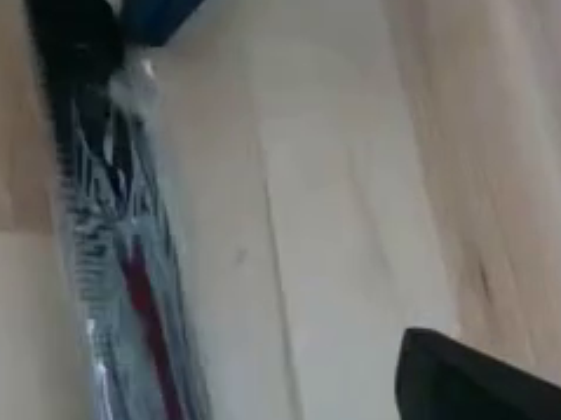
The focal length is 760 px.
Input: Distance of the point at (442, 48) from the lens in centimeters? Just the number.
Output: 21.5
Input: How long would a straight line from the point at (120, 315) to the point at (186, 207) be in centimeters? Just the number.
Output: 3.3
Input: As seen in the photo, which lies farther from the camera: the point at (212, 294) or the point at (397, 193)?
Output: point at (397, 193)
Input: If you measured from the camera, would the point at (505, 296) or the point at (120, 315) be closer?
Output: point at (120, 315)
Input: What's the camera depth reading for the point at (341, 48) in centimeters? Just the number.
Output: 19.8
Input: Is the point at (186, 207) at less than 10cm from the camera? Reply YES or NO.
Output: NO
